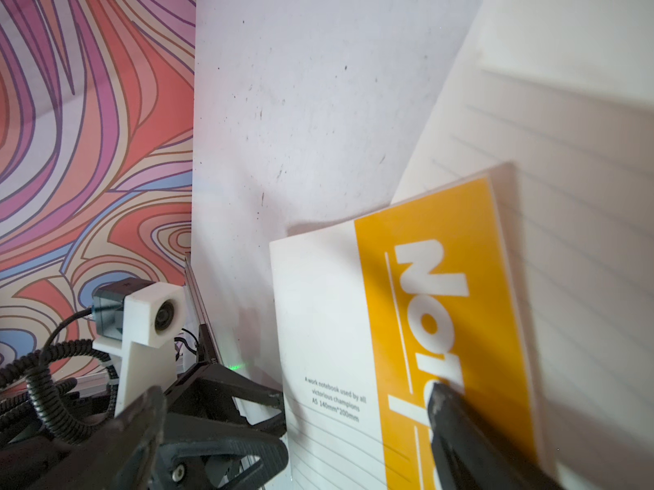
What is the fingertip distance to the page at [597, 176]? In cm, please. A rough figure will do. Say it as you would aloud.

ten centimetres

